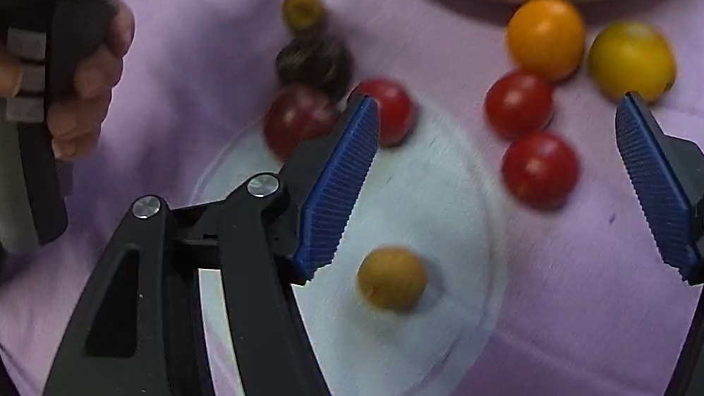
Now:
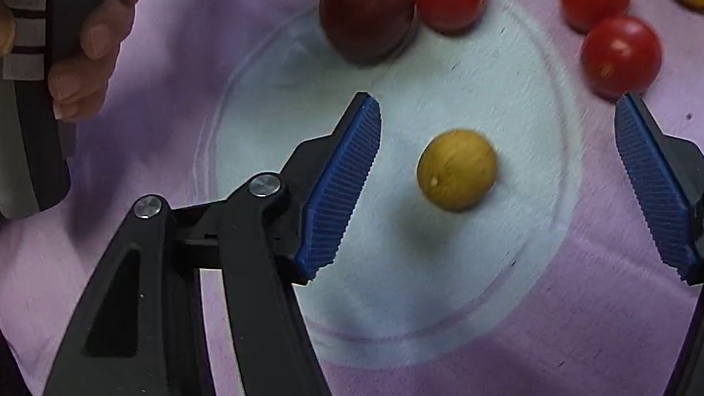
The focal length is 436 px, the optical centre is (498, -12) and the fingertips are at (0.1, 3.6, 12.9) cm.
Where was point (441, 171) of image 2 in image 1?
[375, 283]
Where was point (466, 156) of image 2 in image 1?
[395, 272]
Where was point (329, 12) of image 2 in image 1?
[271, 136]
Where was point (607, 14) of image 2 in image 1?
[526, 131]
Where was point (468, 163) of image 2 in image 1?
[398, 278]
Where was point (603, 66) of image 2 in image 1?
[520, 184]
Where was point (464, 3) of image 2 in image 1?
[393, 121]
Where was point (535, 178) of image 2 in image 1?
[464, 282]
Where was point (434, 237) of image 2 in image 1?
[376, 334]
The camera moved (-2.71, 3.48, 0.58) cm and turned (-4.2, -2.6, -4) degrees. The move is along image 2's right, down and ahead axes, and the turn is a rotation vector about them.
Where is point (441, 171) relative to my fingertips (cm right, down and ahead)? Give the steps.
Match in image 1: (375, 283)
Lens distortion: too large to triangulate
Depth by eye ~ 12.8 cm
Right of the camera ~ -1.8 cm
Down from the camera ~ 5.8 cm
From the fingertips = (right, down, depth) - fingertips = (-1.8, 5.8, 12.8) - (0.1, 3.6, 12.9) = (-1.9, 2.2, -0.1) cm
Between the fingers? no
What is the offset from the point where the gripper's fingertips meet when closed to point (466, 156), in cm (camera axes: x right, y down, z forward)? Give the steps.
Match in image 1: (395, 272)
Lens distortion: too large to triangulate
Depth by eye ~ 13.0 cm
Right of the camera ~ -1.0 cm
Down from the camera ~ 5.3 cm
From the fingertips = (right, down, depth) - fingertips = (-1.0, 5.3, 13.0) - (0.1, 3.6, 12.9) = (-1.1, 1.7, 0.1) cm
Between the fingers? maybe
